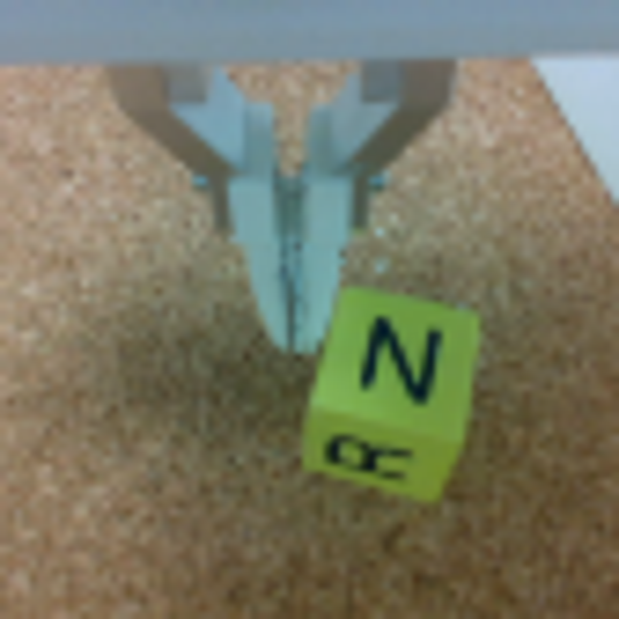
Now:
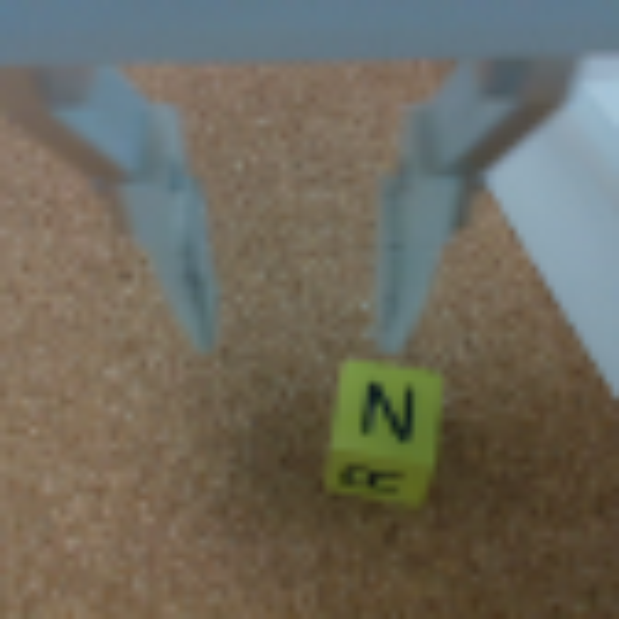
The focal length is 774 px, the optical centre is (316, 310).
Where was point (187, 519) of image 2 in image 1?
[103, 495]
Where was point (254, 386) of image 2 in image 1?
[220, 322]
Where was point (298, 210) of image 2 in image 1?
[304, 108]
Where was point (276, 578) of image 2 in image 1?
[219, 590]
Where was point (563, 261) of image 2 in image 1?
out of view
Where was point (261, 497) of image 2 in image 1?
[212, 472]
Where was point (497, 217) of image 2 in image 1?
[564, 135]
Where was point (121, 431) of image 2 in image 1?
[29, 366]
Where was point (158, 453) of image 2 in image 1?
[75, 400]
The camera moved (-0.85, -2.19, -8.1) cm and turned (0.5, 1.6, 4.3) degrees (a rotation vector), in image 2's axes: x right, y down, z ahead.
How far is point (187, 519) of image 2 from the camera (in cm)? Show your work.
Match in image 1: (103, 495)
Lens distortion: small
Without the rotation = (103, 495) rotated by (-0.5, -1.6, -4.3) degrees = (94, 520)
Parallax in x = 94 - 187 = -93 px
Pixels from centre = 94 - 316 = -222 px
Depth = (focal length * move right - pixels from centre * move ahead) / parallax = (774 * (-0.85) - (-222) * (-8.1)) / (-93) = (-657.9 - 1798.2) / (-93) = -2456.1 / (-93) = 26.4 cm
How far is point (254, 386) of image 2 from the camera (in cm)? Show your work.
Match in image 1: (220, 322)
Lens distortion: small
Without the rotation = (220, 322) rotated by (-0.5, -1.6, -4.3) degrees = (199, 337)
Parallax in x = 199 - 254 = -55 px
Pixels from centre = 199 - 316 = -117 px
Depth = (focal length * move right - pixels from centre * move ahead) / parallax = (774 * (-0.85) - (-117) * (-8.1)) / (-55) = (-657.9 - 947.7) / (-55) = -1605.6 / (-55) = 29.2 cm
